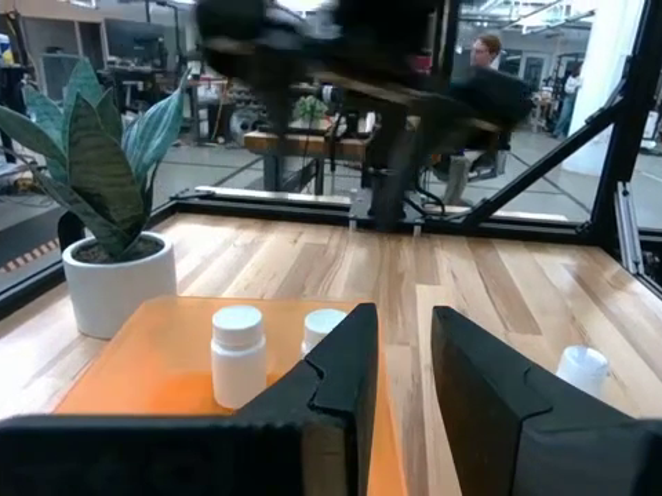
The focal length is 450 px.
- the point at <283, 276> depth value: 0.572m.
- closest between the point at <105, 380> and the point at <342, 416>: The point at <342, 416>.
- estimated depth of the point at <604, 39>: 3.499m.
- distance from the point at <105, 380> to the point at <526, 296>: 0.453m.
- depth reading for the point at <377, 239>: 0.707m.
- the point at <247, 291> distance from viewpoint: 0.532m.
- the point at <526, 296> depth value: 0.534m.
